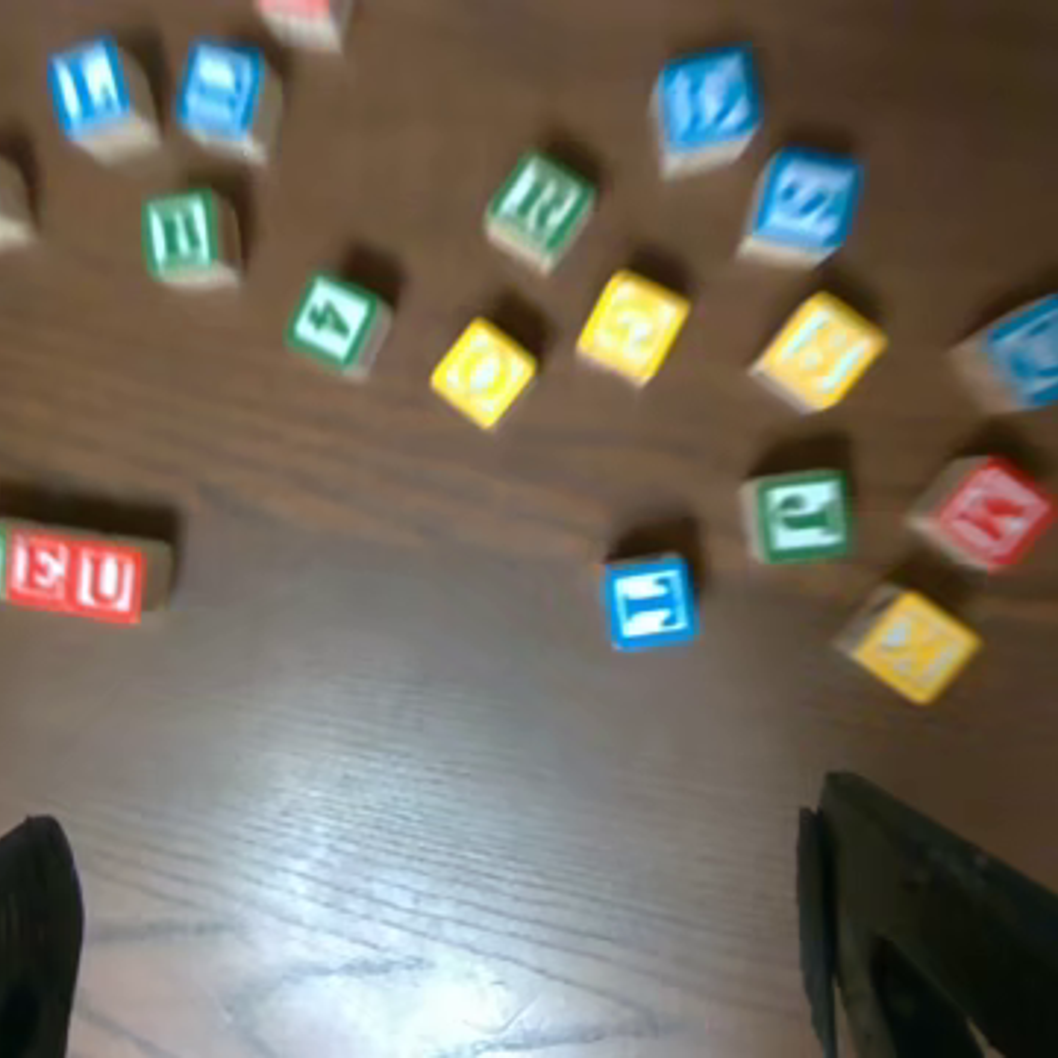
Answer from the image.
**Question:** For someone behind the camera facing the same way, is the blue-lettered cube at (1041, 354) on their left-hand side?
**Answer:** no

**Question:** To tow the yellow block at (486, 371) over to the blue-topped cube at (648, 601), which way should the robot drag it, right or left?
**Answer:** right

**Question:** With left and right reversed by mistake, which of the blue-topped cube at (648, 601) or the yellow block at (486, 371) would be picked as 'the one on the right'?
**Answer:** the yellow block

